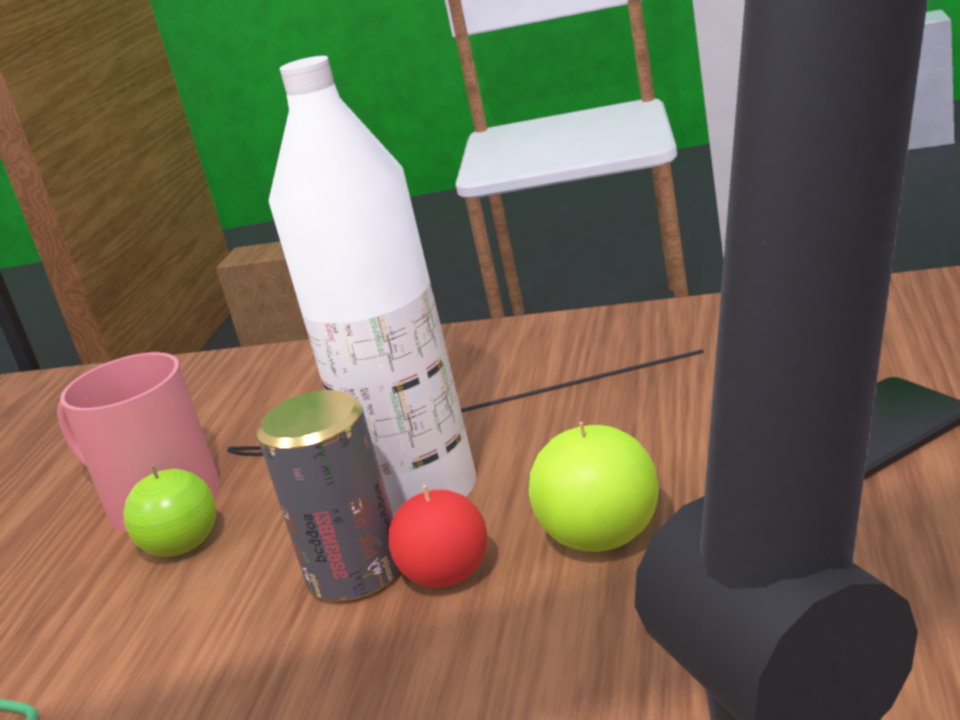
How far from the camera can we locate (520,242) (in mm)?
3272

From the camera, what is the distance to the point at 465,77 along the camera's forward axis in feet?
8.444

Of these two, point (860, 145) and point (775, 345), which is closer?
point (860, 145)

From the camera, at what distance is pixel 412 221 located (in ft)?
2.450

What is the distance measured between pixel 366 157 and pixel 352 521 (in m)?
0.224

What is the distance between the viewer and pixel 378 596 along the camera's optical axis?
0.732m

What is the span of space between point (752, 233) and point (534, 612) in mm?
402

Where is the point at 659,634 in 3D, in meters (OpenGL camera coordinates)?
(0.062, -0.095, -0.403)

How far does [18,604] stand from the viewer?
0.810 metres

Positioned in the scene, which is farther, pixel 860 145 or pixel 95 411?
pixel 95 411

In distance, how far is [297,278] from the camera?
2.437 feet

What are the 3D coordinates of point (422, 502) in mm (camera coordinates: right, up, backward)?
(-35, -88, -713)

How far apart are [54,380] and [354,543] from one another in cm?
58.8

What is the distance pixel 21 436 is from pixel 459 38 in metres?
1.702

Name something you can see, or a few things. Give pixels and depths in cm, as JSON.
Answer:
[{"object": "mug", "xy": [134, 427], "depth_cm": 82.8}]

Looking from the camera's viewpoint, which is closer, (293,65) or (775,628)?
(775,628)

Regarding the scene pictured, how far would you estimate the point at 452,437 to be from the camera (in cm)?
79.7

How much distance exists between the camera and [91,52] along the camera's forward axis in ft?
8.743
